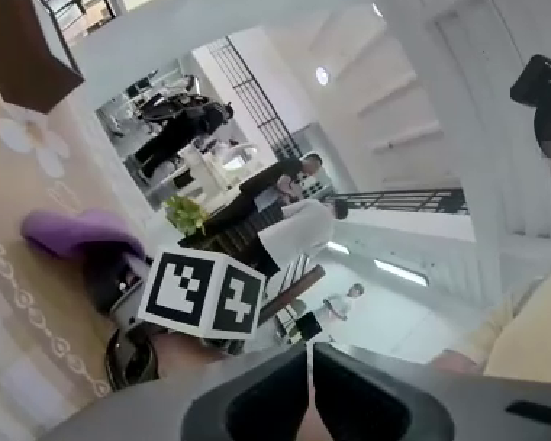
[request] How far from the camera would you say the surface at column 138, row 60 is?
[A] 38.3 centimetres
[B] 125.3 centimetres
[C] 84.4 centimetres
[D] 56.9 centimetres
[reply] C
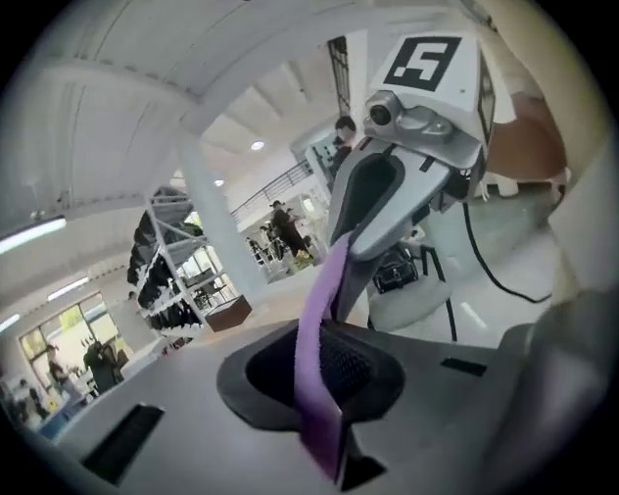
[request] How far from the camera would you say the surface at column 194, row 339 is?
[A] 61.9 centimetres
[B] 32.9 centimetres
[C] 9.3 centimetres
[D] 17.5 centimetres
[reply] A
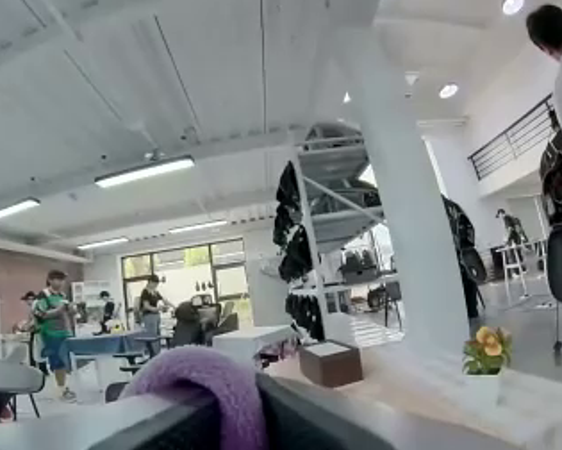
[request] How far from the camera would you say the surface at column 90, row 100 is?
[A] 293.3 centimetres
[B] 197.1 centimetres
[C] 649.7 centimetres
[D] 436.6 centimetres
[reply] B
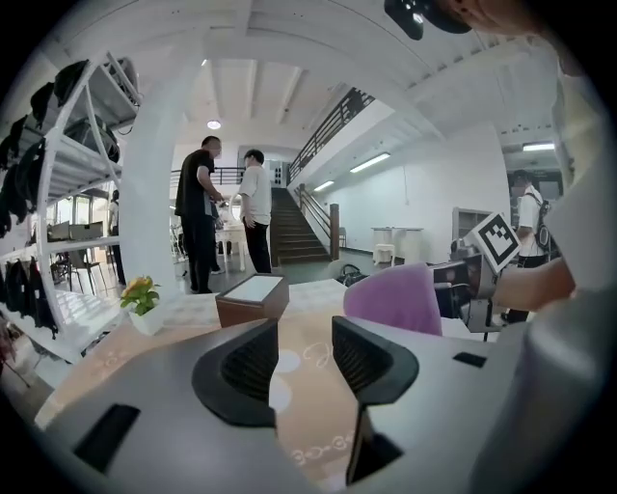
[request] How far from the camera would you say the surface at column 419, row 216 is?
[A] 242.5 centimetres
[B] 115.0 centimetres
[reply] A
